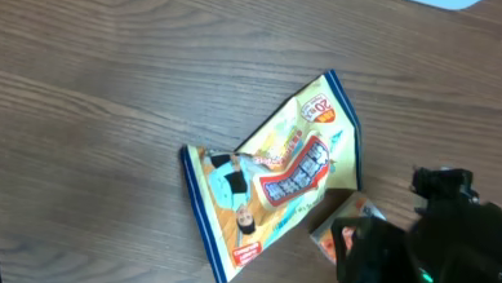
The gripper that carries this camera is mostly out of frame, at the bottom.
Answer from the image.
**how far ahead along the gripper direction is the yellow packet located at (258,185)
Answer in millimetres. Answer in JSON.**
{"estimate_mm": 278}

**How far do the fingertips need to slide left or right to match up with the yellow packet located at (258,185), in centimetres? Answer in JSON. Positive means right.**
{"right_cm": 4.5}

